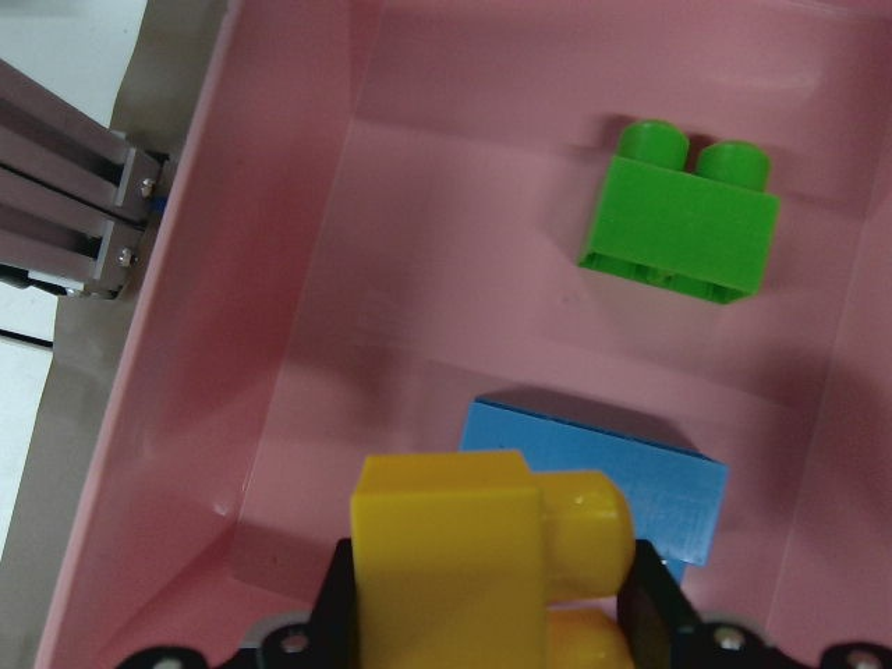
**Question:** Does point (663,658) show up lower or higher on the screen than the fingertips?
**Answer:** lower

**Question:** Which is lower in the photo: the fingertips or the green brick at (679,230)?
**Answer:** the fingertips

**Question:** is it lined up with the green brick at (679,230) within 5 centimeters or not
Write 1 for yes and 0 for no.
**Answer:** 0

